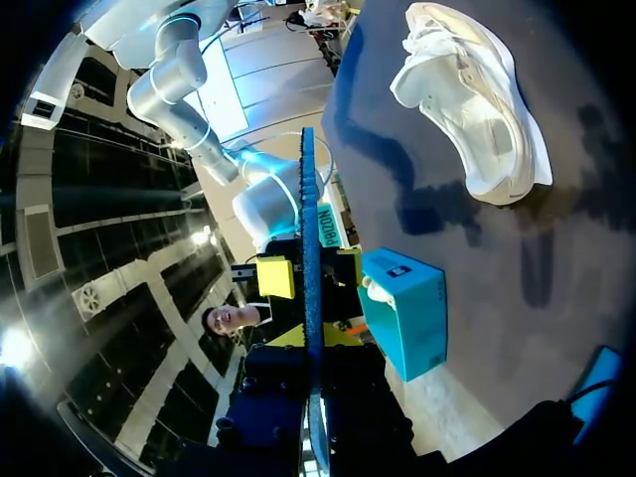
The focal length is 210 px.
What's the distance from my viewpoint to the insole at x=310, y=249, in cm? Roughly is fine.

9 cm

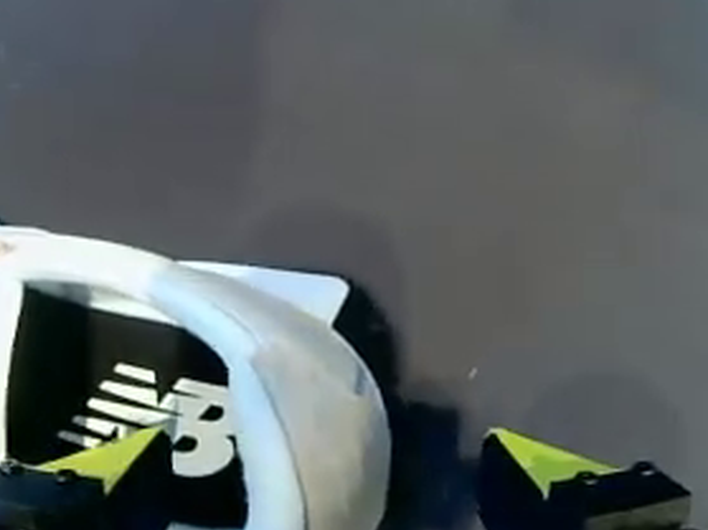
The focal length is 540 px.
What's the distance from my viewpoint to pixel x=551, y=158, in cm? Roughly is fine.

20 cm

